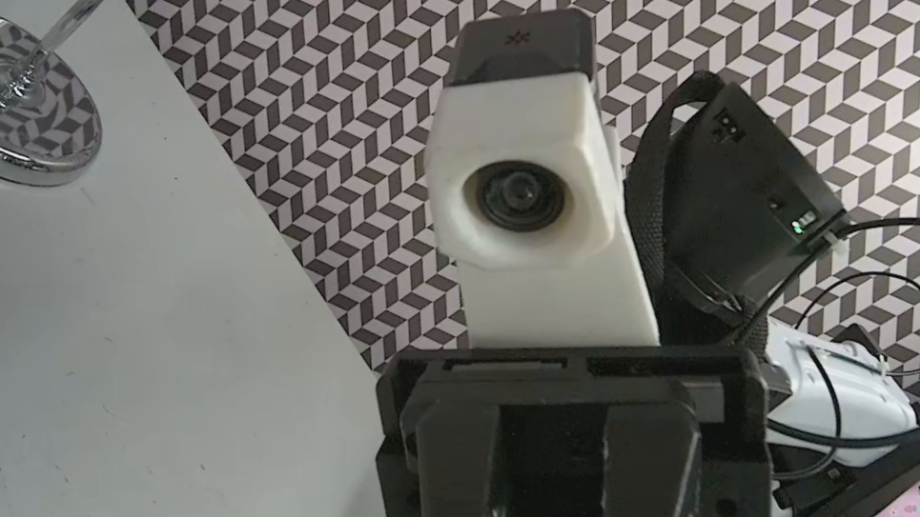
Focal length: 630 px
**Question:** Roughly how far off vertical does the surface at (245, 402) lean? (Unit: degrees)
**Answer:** 90

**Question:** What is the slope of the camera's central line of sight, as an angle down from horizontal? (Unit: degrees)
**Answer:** 17

